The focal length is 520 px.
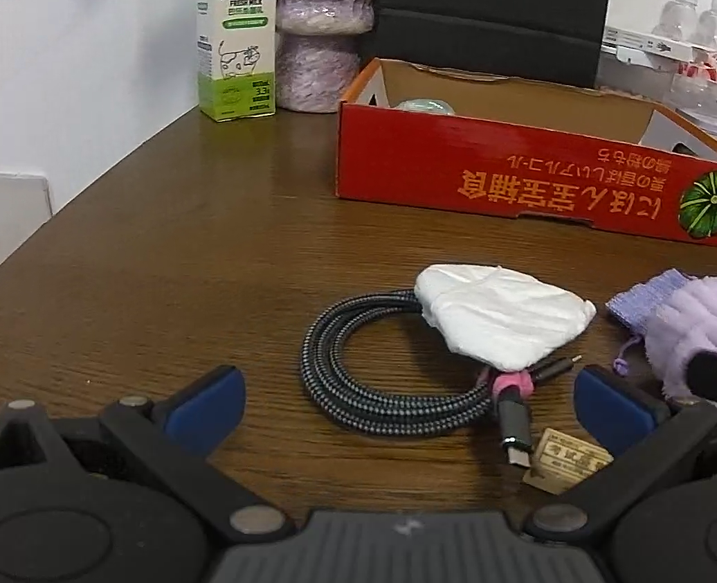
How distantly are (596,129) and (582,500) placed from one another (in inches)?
22.05

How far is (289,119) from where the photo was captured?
54.9 cm

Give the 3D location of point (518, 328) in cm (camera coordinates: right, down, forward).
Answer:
(6.4, 1.6, 20.1)

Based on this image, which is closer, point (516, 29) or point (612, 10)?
point (516, 29)

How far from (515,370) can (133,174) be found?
0.357 meters

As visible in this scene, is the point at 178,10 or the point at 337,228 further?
the point at 178,10

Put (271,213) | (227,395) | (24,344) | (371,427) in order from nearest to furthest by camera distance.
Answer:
(227,395) < (371,427) < (24,344) < (271,213)

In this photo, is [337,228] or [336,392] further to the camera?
[337,228]

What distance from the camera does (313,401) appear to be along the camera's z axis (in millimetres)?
211

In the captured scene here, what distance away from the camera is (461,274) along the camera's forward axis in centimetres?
24.9

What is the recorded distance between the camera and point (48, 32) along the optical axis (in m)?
0.640

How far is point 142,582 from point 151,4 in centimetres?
76.8

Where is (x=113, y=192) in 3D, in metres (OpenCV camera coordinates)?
(-0.194, -0.073, 0.369)

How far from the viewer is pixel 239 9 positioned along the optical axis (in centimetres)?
47.4

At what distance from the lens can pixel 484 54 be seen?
1.698ft

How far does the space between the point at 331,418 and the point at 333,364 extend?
2.4cm

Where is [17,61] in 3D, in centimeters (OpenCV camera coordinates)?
(-58.9, -36.2, 66.8)

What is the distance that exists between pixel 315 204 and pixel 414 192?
7.1 cm

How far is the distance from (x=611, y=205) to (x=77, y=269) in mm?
364

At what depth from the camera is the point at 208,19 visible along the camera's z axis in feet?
1.557

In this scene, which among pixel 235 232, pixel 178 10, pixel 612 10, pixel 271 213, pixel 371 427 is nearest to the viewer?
pixel 371 427

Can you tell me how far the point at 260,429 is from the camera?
0.645 feet

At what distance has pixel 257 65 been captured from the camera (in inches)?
20.46
